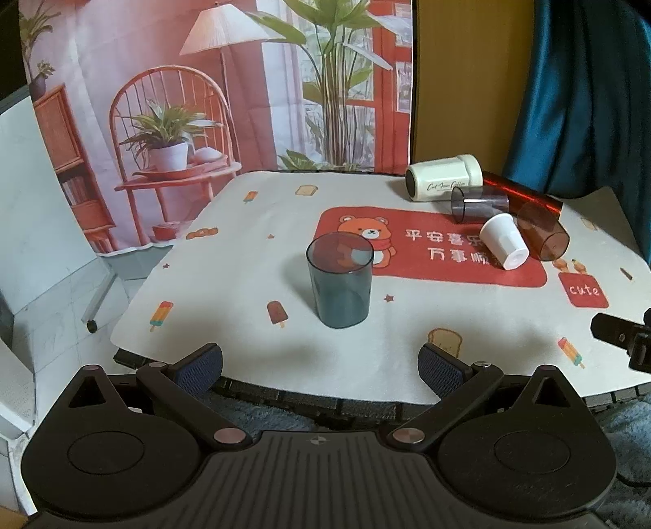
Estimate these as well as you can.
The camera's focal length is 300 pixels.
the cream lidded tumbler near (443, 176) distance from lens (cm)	49.6
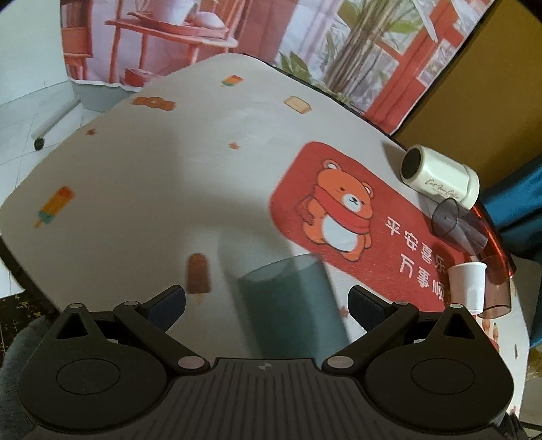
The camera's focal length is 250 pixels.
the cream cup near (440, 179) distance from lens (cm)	31.8
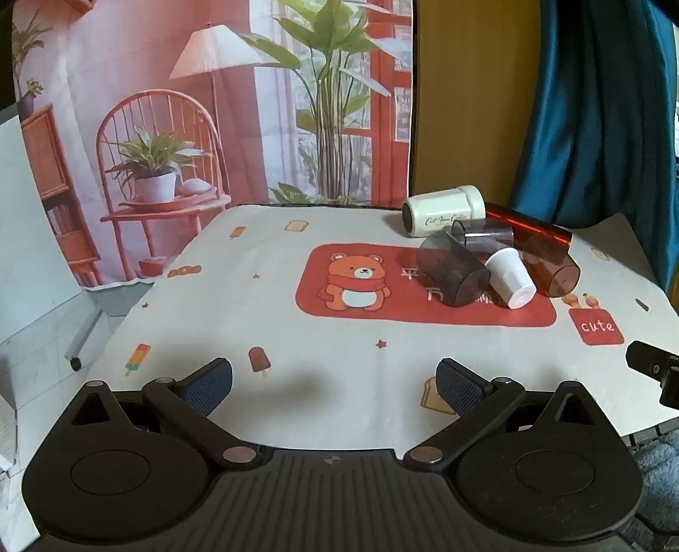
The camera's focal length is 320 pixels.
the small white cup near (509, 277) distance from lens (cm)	37.6
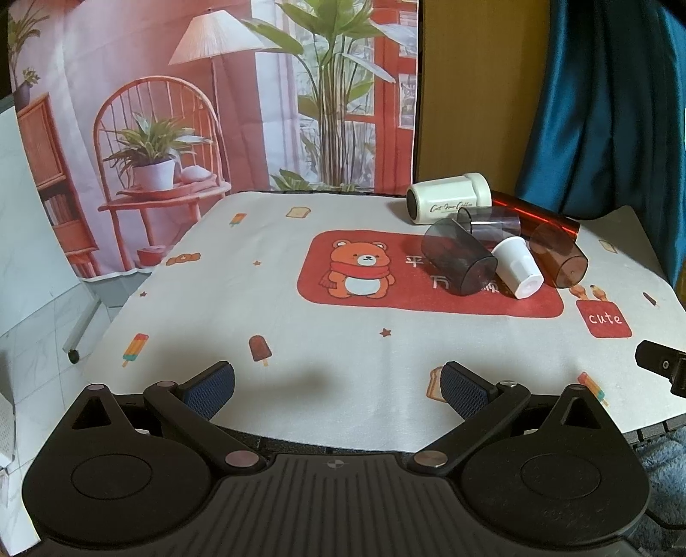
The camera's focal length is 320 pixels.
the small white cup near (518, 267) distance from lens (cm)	36.9
